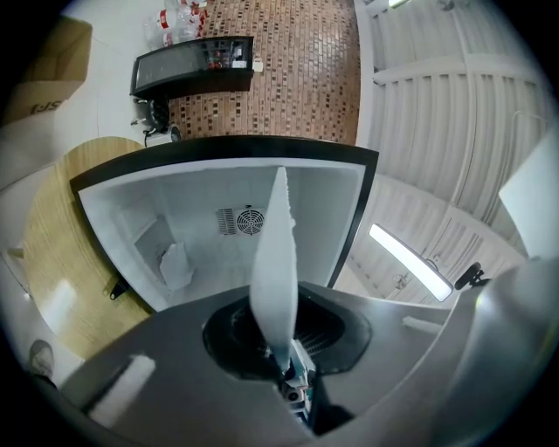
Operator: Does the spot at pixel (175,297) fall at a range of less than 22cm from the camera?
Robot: No.
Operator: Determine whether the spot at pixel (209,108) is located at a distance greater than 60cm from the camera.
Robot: Yes.
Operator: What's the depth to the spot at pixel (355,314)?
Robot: Approximately 5.4cm.
